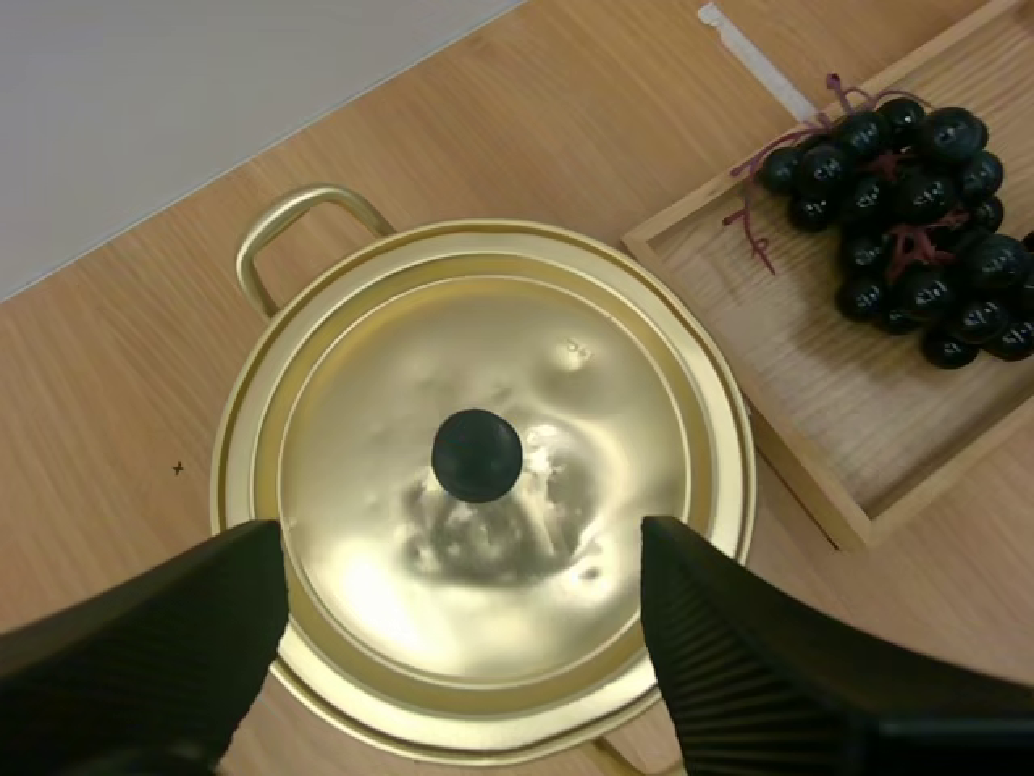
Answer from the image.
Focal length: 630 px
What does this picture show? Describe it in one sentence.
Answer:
A gold-coloured pot with a lid and a black knob sits on a wood-grain surface between two dark gripper jaws, beside a wooden tray holding a bunch of dark grapes.
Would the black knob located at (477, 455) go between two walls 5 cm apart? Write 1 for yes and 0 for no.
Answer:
1
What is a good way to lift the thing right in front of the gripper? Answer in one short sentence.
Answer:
Grip the black knob to lift only the lid, or use the side handles to lift the whole pot.
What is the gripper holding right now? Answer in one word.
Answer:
Nothing
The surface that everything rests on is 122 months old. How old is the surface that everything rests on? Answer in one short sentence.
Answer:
It is 122 months old.
